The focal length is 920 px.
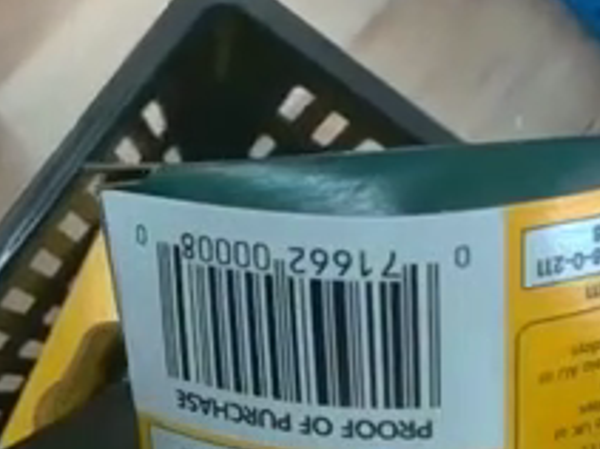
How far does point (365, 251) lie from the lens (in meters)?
0.080

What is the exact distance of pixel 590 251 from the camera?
0.268ft

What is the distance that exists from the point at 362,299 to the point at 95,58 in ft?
0.392

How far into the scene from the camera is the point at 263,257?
0.082 meters

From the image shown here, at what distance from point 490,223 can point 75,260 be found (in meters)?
0.082

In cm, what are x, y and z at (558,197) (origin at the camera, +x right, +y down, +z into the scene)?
(2.3, -0.2, 8.0)

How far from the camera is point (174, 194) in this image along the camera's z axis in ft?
0.282

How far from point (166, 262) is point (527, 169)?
0.113ft

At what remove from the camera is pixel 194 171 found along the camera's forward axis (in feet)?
0.288

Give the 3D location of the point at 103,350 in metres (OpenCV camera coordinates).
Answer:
(-0.031, 0.020, 0.147)

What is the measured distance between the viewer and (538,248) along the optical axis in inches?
3.16

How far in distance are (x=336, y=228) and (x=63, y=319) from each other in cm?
7.8

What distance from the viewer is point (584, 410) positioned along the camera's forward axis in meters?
0.084

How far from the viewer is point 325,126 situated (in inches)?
5.95

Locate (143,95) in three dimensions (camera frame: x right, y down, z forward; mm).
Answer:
(-22, -18, 133)

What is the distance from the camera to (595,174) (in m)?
0.083
